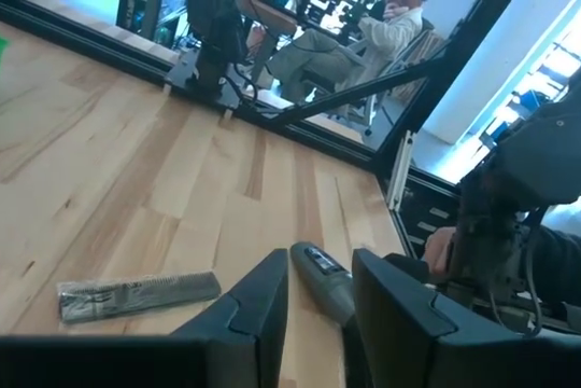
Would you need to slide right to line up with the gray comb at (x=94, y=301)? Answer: no
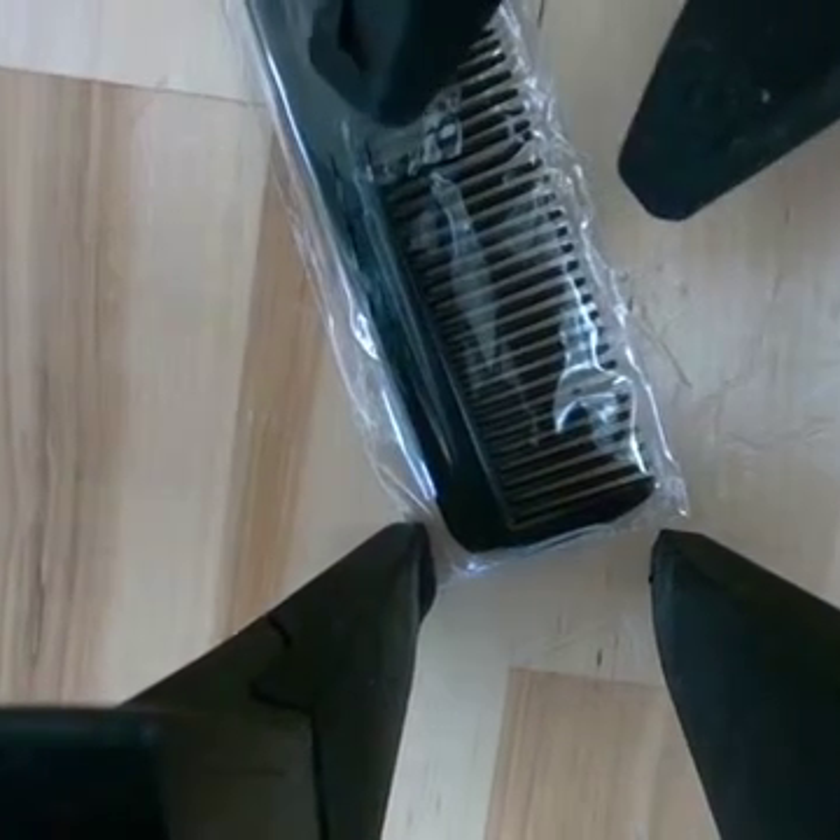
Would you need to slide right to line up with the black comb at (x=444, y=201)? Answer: no
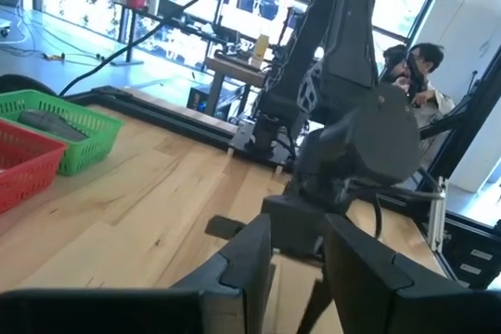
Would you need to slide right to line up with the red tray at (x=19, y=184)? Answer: no
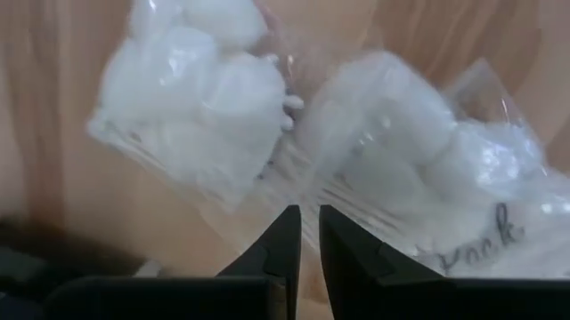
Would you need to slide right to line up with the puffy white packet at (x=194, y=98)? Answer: no
